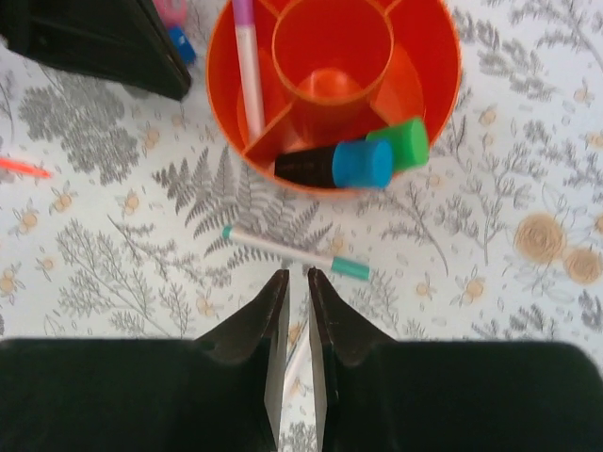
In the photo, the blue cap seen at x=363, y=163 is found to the right of the gripper.
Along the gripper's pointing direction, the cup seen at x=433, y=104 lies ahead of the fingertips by 13.1 cm.
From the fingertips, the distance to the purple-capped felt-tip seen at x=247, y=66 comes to 14.8 cm.
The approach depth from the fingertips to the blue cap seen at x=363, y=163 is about 7.0 cm.
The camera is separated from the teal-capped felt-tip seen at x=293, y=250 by 29.8 cm.
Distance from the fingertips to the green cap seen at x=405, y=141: 9.5 cm.
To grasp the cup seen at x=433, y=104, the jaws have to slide right.
